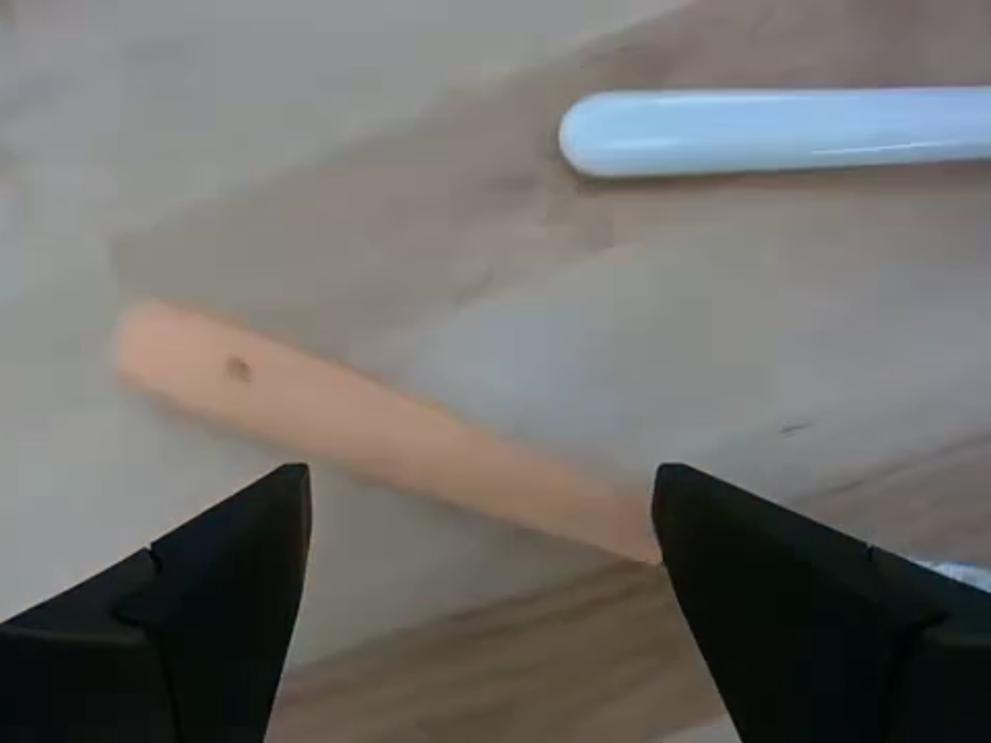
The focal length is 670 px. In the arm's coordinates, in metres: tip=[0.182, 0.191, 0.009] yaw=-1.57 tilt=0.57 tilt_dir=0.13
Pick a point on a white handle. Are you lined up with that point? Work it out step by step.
White handle: at (684, 133)
Where the gripper would land: (483, 496)
Gap right in the image ≈ 0.038 m
Gap up in the image ≈ 0.066 m
Image right, in the arm's axes = (cos(yaw), sin(yaw)) = (cos(-1.57), sin(-1.57)) = (0.001, -1.000)
Image up, in the arm's axes = (-sin(yaw), cos(yaw)) = (1.000, 0.001)
Move = gap right × image right + gap up × image up = 0.038 × (0.001, -1.000) + 0.066 × (1.000, 0.001) = (0.066, -0.038) m
Goal = tip + move = (0.182, 0.191) + (0.066, -0.038) = (0.248, 0.153) m
Distance to move = √(0.066² + (-0.038)²) = 0.076 m
Lined up (within 0.02 m)? 0.076 ≥ 0.02, so no
